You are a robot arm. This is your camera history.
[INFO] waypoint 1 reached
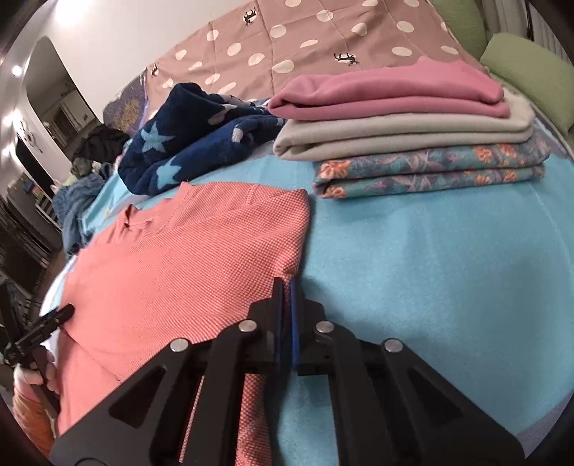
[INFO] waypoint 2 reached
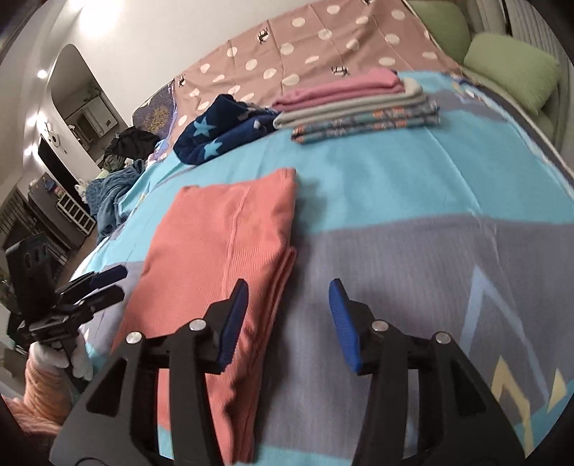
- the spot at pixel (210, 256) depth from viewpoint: 198 mm.
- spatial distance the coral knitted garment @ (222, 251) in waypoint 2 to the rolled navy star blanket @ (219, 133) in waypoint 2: 342 mm.
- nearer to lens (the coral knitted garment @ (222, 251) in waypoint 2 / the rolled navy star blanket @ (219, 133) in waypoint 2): The coral knitted garment.
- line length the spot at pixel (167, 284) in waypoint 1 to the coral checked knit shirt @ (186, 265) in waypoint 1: 21 mm.
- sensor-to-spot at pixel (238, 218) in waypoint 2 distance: 211 mm.
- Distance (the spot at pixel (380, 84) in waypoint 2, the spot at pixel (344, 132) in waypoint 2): 96 mm.
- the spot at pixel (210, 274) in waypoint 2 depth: 183 mm.
